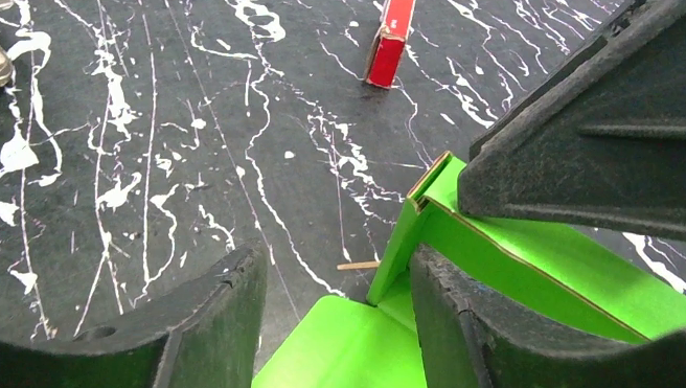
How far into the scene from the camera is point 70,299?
6.71 inches

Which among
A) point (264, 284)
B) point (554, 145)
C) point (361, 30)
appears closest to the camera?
point (554, 145)

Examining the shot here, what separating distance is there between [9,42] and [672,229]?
29.6 cm

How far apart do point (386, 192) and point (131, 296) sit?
12.5cm

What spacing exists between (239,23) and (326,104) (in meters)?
0.082

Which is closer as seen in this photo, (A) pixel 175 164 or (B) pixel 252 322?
(B) pixel 252 322

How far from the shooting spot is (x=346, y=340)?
0.182 m

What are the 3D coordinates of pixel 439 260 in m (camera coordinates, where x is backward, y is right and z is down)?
(-0.123, 0.026, 0.018)

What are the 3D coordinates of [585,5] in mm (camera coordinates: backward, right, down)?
(-393, 212, -165)

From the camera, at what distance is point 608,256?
0.130m

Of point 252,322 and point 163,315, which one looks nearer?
point 163,315

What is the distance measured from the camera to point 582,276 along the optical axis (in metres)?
0.124

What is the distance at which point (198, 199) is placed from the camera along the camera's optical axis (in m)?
0.207

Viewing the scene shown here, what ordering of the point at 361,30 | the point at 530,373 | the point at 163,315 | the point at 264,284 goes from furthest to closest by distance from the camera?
1. the point at 361,30
2. the point at 264,284
3. the point at 163,315
4. the point at 530,373

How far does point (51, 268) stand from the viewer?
17.6 centimetres

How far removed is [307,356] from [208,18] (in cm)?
21.2

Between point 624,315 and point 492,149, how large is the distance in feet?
0.189

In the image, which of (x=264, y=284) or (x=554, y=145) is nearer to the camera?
(x=554, y=145)

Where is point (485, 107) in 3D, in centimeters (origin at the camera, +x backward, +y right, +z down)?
(-28.6, 9.0, -5.5)

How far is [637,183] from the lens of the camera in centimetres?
10.4

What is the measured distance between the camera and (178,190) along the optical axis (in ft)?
0.679

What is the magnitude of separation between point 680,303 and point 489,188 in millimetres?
65

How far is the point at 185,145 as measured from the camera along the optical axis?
0.221 m
